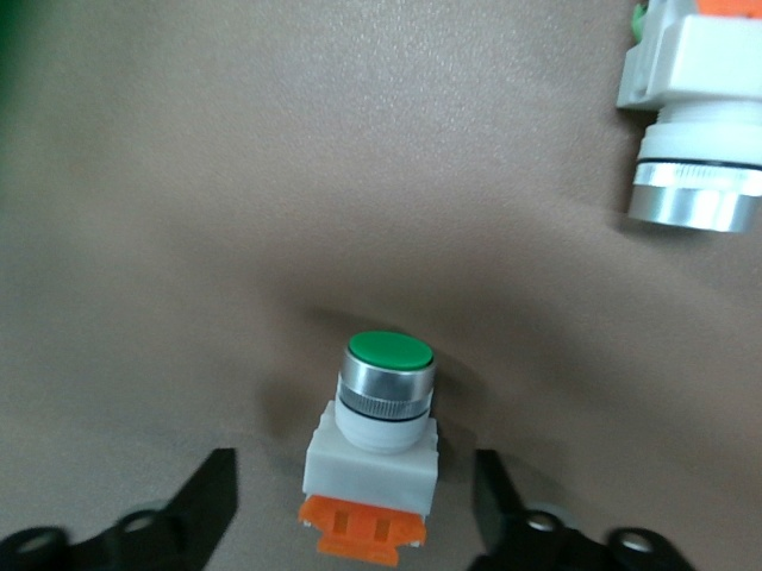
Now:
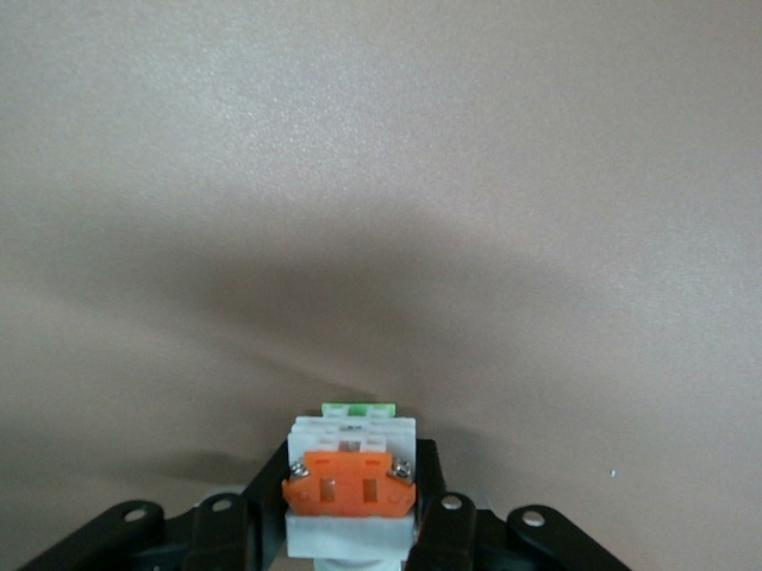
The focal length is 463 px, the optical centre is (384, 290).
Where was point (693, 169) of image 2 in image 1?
out of view
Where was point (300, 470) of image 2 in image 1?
moved
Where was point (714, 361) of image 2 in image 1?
out of view
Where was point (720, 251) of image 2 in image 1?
out of view
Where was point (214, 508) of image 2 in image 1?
on the gripper
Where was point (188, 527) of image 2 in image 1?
on the gripper
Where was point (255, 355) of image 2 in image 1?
out of view
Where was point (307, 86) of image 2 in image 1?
out of view
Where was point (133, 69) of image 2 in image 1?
out of view
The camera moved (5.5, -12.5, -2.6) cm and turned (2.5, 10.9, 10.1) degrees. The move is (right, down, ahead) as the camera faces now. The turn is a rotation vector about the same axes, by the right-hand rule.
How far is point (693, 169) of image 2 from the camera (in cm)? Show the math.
Match in image 1: out of view, so can't triangulate
Depth ~ 15.0 cm
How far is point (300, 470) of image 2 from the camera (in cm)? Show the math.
Match in image 1: it moved, so can't triangulate
Depth ~ 12.9 cm
